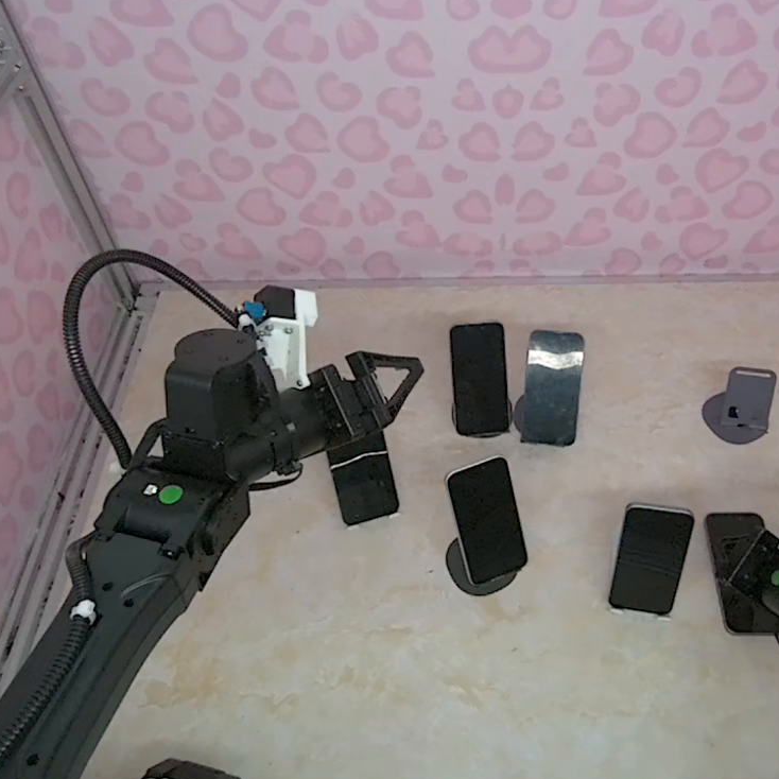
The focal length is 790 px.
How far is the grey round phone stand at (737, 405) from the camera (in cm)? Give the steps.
Edge pixels: (732, 445), (742, 365)
True size ≈ 10.8 cm
Size in the image = √((742 − 732)² + (445 − 365)²) = 81 px
Depth = focal length × true size ÷ size in the image = 790 × 10.8 ÷ 81 = 105.3 cm
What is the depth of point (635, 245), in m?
1.218
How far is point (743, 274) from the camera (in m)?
1.271
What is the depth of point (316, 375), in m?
0.643
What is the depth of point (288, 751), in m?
0.813
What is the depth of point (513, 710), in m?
0.835
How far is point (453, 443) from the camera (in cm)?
104.2
